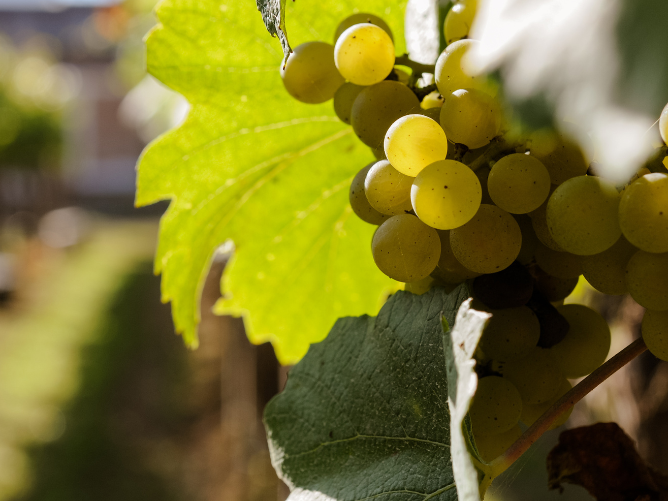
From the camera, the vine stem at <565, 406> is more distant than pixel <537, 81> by 0.060 m.
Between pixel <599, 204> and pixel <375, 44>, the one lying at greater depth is pixel <375, 44>.
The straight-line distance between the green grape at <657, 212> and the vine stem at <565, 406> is 0.043 m.
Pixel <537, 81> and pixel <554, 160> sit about 0.072 m from each other.
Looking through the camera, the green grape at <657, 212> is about 0.180 m away.
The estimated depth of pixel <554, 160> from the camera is 0.205 m.
